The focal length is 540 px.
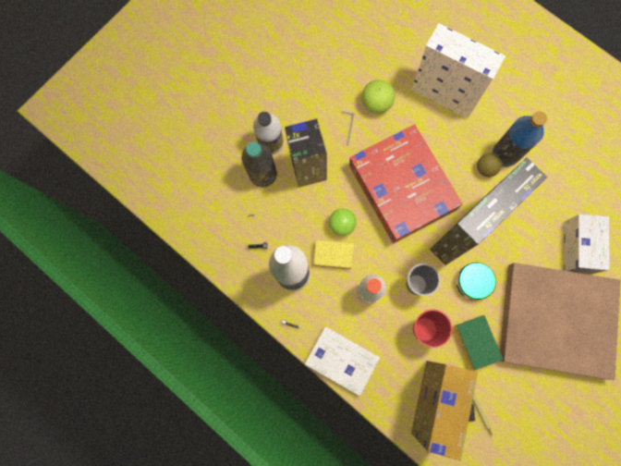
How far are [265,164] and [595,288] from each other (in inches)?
30.78

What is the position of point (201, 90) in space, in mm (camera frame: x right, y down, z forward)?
(-271, -356, 1350)

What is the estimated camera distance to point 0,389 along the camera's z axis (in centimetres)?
198.5

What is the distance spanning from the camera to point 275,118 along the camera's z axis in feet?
3.962

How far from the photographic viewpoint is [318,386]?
195.2cm

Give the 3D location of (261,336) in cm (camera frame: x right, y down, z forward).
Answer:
(-18.3, 38.1, 199.3)

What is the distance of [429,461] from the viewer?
3.810 feet

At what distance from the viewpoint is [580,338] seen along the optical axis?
45.76 inches

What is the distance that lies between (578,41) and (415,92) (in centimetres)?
44.0

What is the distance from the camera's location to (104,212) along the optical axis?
210.6 centimetres

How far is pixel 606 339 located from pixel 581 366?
83mm

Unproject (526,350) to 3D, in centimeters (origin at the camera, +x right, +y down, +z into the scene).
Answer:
(47.0, 25.7, 116.1)

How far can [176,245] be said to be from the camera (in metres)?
1.273

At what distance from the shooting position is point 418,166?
122.8 centimetres

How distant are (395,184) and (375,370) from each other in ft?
1.383

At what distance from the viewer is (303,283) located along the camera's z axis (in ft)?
3.830

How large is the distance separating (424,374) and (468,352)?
0.107 metres
